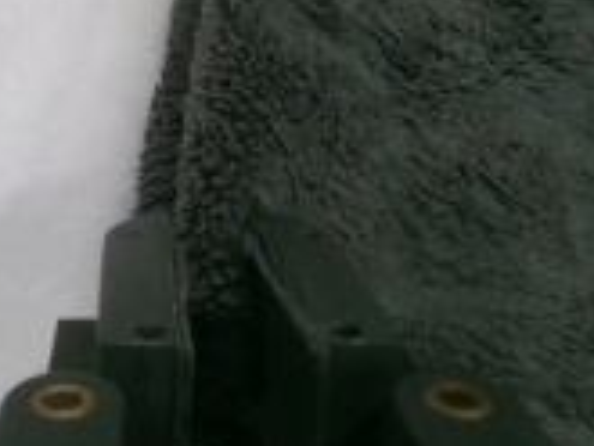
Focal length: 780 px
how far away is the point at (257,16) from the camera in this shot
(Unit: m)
0.156 meters
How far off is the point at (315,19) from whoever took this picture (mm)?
166 millimeters
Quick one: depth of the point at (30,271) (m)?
0.121 meters
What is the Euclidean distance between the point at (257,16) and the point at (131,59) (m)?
0.028 meters
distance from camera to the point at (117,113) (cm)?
13.9 centimeters
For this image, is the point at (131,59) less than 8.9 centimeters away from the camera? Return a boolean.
false
